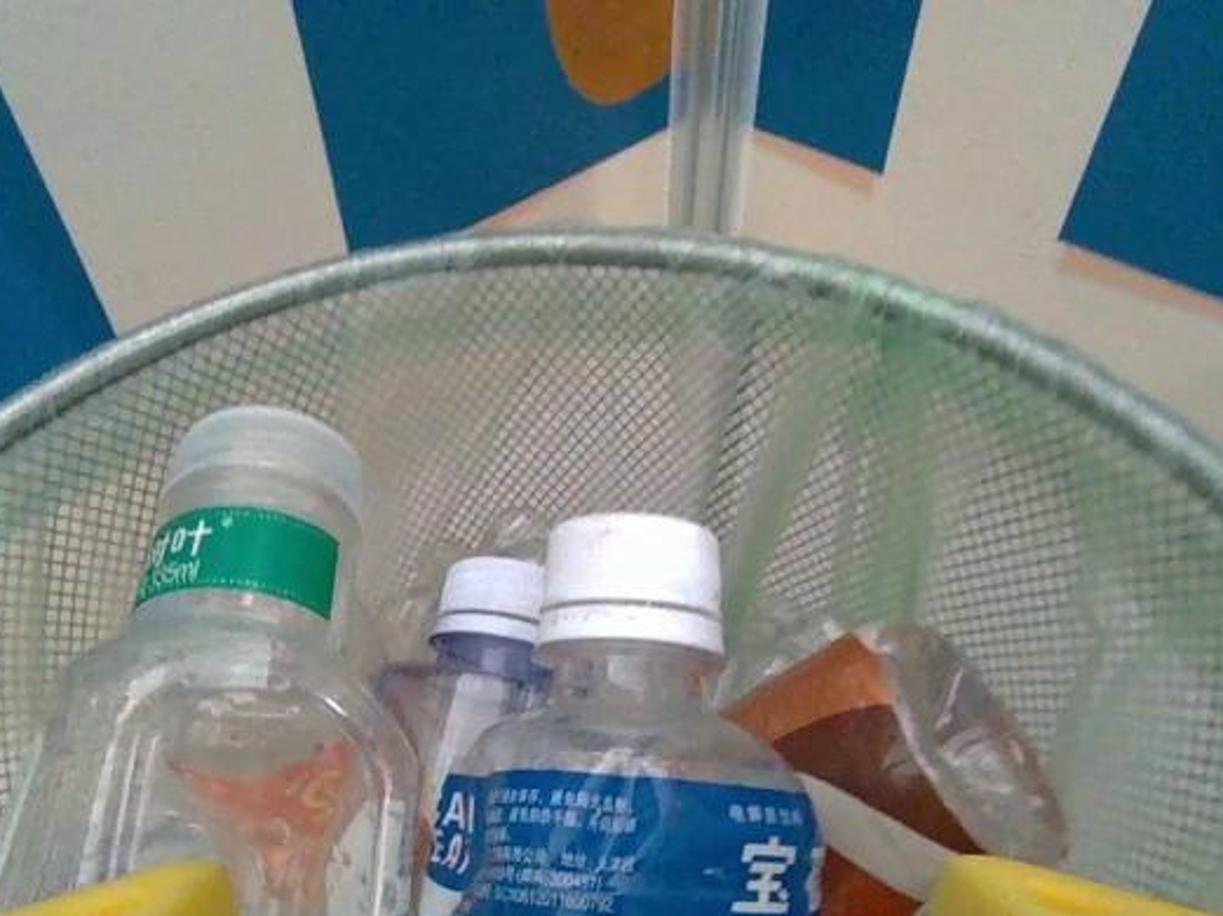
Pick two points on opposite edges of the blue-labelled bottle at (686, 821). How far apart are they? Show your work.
Real span ≈ 4.8 cm
Edges: (479, 820), (815, 823)
Span in the image = √((815 − 479)² + (823 − 820)²) = 336 px
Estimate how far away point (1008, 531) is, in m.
0.199
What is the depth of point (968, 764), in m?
0.152
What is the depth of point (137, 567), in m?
0.212
